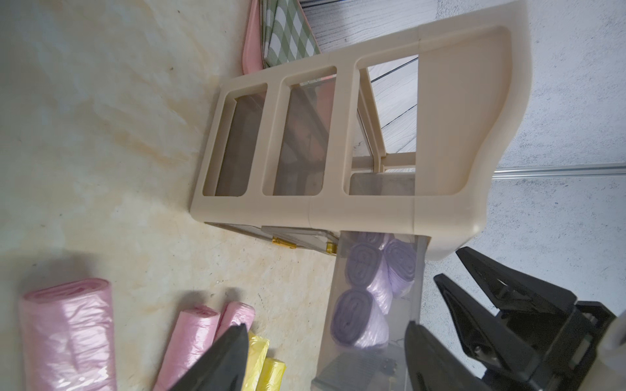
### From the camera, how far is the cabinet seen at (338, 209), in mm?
about 161 mm

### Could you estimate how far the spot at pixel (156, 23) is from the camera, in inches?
about 7.7 in

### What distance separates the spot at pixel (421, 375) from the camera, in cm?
about 7.8 cm

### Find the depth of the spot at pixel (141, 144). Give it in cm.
about 18.7 cm

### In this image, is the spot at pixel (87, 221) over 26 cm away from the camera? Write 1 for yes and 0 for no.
0

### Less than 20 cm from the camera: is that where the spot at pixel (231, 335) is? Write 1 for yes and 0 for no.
1

